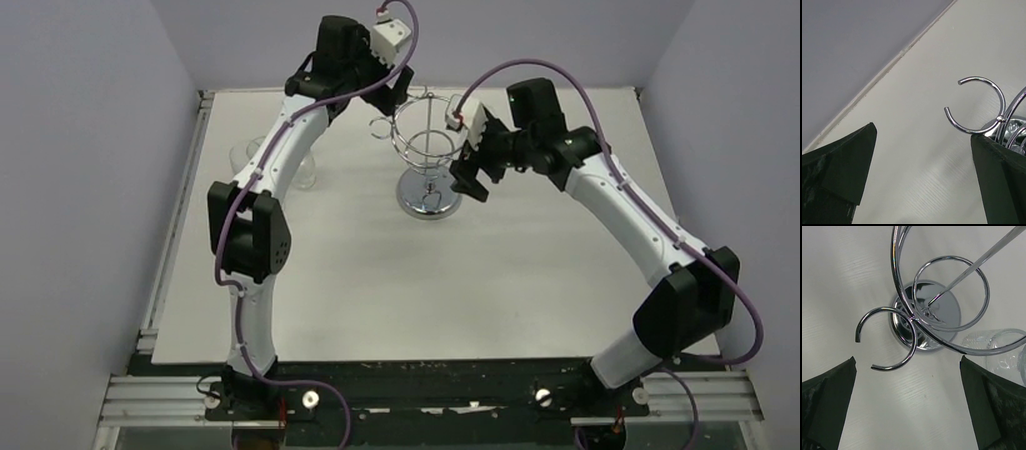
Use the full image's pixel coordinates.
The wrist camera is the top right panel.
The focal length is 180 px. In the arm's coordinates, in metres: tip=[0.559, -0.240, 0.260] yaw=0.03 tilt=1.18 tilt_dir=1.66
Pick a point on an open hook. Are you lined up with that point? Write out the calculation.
Open hook: pixel (979, 107)
Spot straight below the gripper: (943, 156)
Offset right in the image ~ 0.078 m
Offset up in the image ~ 0.099 m
Image right, in the arm's axes = (cos(yaw), sin(yaw)) = (cos(0.03), sin(0.03)) = (1.000, 0.030)
Image up, in the arm's axes = (-sin(yaw), cos(yaw)) = (-0.030, 1.000)
Move = offset right * image right + offset up * image up = 0.078 * (1.000, 0.030) + 0.099 * (-0.030, 1.000) = (0.075, 0.101) m
Target = tip + move = (0.559, -0.240) + (0.075, 0.101) = (0.634, -0.139) m
Distance to move = sqrt(0.075**2 + 0.101**2) = 0.126 m
Lined up (within 0.02 m)? 0.126 >= 0.02, so no
